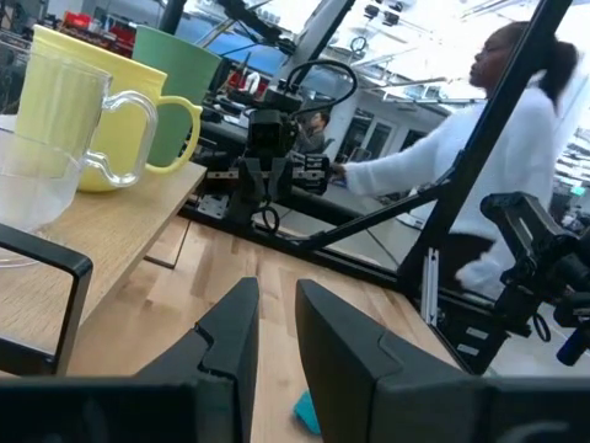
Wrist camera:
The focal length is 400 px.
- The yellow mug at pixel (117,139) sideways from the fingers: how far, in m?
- left 0.094 metres
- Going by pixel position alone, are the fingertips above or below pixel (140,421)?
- above
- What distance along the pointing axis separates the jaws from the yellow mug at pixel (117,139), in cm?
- approximately 17.4 centimetres
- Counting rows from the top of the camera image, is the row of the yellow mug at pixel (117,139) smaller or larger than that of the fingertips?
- smaller
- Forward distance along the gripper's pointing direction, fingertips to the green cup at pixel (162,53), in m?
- approximately 0.338 metres
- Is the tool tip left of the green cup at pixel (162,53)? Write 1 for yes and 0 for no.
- 0
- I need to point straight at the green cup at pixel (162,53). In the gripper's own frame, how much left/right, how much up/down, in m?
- left 0.091 metres, then up 0.082 metres
